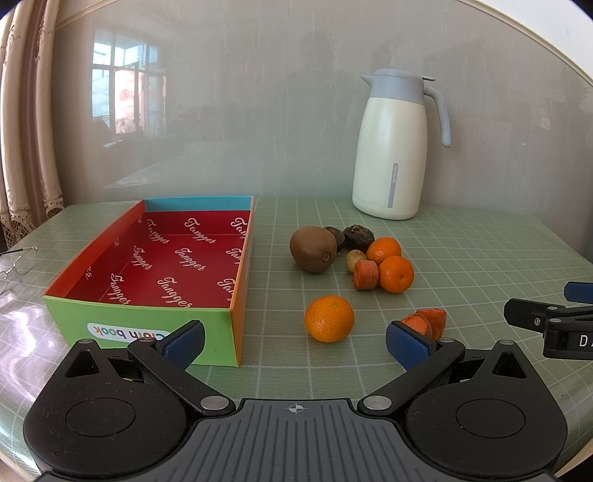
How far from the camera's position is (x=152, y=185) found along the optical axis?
56.4 centimetres

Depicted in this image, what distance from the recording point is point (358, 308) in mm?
262

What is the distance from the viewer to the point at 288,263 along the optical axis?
0.33 metres

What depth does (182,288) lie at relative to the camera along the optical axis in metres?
0.28

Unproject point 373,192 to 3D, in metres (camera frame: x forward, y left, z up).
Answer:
(0.454, -0.132, 0.109)

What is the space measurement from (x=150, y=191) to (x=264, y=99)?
32.9 centimetres

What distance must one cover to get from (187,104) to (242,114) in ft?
0.41

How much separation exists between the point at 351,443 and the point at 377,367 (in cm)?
16.6

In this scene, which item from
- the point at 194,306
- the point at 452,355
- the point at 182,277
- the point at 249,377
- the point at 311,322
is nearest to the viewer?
the point at 452,355

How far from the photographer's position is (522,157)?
51.6 cm

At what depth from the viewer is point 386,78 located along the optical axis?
372mm

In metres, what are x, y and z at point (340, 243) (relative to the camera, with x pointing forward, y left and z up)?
(0.338, -0.054, 0.016)

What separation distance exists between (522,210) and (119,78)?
3.575 ft

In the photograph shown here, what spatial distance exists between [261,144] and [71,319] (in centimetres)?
47.2

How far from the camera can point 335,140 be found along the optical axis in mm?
527

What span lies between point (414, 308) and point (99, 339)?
29.4cm

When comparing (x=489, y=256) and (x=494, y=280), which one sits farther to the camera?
(x=489, y=256)

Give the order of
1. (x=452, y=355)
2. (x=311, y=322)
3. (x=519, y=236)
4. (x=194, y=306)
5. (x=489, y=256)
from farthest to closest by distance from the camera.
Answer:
(x=519, y=236) → (x=489, y=256) → (x=194, y=306) → (x=311, y=322) → (x=452, y=355)

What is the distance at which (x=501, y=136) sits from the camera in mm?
497

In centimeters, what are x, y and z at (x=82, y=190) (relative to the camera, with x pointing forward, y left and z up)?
(55.6, 56.5, 17.5)

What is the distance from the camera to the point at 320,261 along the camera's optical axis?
296 mm

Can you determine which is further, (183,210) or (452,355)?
(183,210)

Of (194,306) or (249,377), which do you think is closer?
(249,377)
